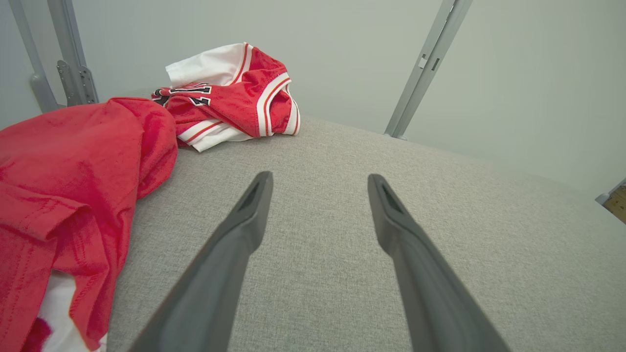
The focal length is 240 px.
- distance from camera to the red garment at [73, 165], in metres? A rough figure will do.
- I'd say 0.16 m.
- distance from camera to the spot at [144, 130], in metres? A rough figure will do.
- I'd say 0.22 m.
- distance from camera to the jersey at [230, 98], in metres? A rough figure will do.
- I'd say 0.29 m.
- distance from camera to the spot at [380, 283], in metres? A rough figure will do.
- I'd say 0.21 m.
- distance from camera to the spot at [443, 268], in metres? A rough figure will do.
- I'd say 0.07 m.
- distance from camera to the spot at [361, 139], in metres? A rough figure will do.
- I'd say 0.42 m.
